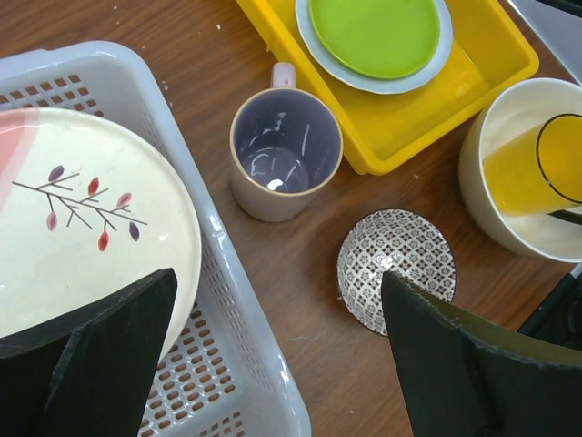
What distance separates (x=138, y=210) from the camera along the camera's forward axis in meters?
0.246

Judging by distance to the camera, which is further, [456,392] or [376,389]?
[376,389]

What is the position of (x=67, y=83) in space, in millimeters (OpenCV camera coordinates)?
(-177, -106, 270)

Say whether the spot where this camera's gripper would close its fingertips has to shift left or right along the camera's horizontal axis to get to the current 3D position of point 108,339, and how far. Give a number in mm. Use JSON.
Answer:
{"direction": "left", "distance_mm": 43}

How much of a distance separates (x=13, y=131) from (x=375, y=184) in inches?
12.71

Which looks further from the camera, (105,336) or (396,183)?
(396,183)

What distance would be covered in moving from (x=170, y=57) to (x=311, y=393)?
37.9 centimetres

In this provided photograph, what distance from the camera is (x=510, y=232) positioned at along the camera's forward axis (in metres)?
0.315

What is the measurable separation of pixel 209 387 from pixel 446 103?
1.339ft

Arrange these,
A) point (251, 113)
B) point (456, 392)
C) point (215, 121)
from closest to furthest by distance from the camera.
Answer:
point (456, 392) → point (251, 113) → point (215, 121)

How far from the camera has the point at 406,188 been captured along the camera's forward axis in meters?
0.401

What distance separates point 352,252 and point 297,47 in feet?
0.663

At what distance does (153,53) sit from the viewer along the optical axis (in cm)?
37.8

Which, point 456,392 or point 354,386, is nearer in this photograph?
point 456,392

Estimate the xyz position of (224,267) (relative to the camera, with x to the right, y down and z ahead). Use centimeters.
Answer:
(-5.2, 3.2, 25.2)

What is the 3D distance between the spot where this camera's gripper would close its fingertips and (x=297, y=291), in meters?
0.218

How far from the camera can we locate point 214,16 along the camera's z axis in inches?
15.66

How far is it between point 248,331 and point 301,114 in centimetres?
17.7

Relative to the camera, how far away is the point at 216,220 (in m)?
0.255

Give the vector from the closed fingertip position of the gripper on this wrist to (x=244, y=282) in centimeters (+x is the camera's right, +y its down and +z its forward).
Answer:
(-2.9, 1.9, 10.3)

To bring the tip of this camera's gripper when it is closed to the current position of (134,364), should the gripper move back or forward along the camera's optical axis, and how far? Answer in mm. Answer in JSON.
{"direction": "back", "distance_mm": 38}

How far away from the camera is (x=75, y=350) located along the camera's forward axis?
8.1cm

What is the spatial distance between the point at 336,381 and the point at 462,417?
29.8 centimetres

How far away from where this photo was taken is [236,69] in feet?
1.284

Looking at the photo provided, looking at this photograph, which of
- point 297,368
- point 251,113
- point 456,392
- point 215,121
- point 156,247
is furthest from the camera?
point 215,121

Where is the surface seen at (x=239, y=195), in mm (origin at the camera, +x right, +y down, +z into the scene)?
(-52, -24, 321)

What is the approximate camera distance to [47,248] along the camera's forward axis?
23.2 centimetres
